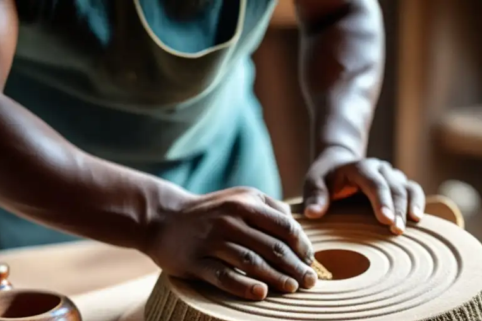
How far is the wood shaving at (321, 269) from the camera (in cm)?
145.9
